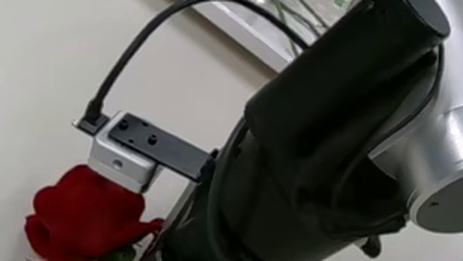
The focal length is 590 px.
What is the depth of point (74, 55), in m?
0.567
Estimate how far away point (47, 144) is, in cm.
48.1
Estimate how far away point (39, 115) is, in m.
0.498
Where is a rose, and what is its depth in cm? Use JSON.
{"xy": [82, 216], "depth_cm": 39.3}
